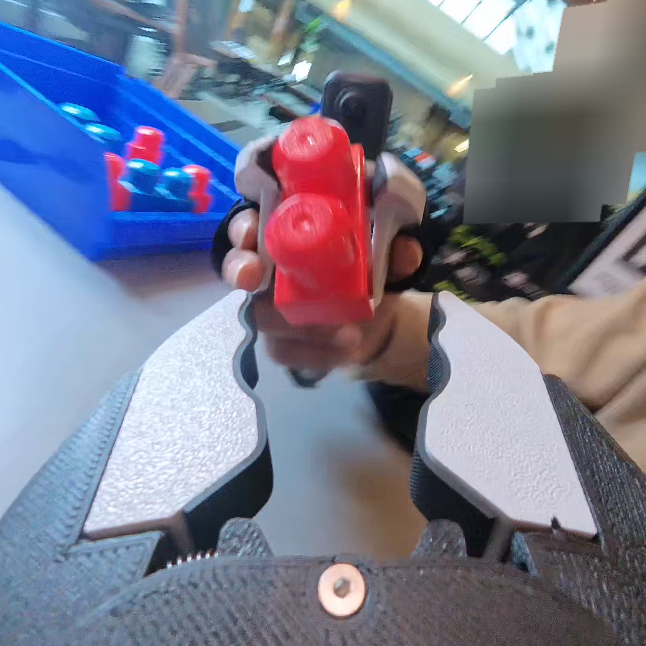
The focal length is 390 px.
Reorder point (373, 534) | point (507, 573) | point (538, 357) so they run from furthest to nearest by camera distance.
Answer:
point (538, 357) → point (373, 534) → point (507, 573)

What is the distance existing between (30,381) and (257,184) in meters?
0.180

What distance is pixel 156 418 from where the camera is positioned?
8.1 cm

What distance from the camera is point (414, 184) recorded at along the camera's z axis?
148 millimetres

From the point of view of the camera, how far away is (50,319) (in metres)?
0.271

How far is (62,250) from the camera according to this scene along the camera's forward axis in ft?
1.098

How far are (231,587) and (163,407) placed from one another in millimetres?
42

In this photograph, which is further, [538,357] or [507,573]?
[538,357]

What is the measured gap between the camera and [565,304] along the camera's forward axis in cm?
41.1

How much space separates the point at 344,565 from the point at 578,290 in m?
0.769

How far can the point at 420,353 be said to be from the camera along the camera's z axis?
31.8 cm

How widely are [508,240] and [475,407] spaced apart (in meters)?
1.115

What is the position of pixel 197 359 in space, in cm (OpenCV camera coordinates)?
(-3.0, 0.9, 9.7)

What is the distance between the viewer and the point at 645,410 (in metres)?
0.304

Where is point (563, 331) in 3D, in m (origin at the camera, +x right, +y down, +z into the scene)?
(0.247, 0.009, 0.388)

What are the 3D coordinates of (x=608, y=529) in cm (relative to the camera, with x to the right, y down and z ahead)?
(4.4, 3.2, 5.8)

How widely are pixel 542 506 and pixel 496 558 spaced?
0.012 m

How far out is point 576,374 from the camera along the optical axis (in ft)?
1.197

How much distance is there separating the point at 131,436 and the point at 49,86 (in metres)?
0.570

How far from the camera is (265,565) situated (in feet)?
0.173

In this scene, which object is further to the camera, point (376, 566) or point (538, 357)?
point (538, 357)

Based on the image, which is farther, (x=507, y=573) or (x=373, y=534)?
(x=373, y=534)

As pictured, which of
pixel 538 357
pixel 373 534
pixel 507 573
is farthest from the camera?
pixel 538 357
